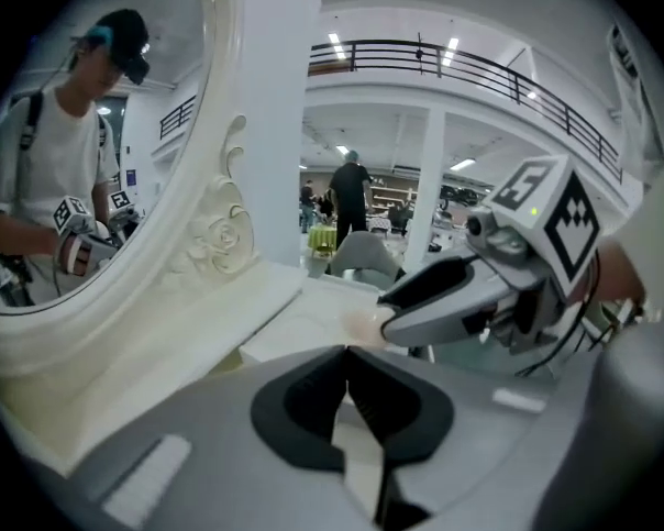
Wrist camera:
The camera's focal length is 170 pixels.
How far back from the lens is the point at (368, 328)? Tell me briefly.
Relative to the camera, the point at (368, 328) sits at a depth of 13.7cm.

In this image, is the point at (261, 206) over 30cm away from the camera? Reply YES or NO.
YES

What is the depth value of the point at (203, 159)? Tell me briefly.
The range from the camera to the point at (203, 159) is 20.1cm.

Is the separation between the point at (279, 176) and the camera under 35cm? Reply YES or NO.
NO

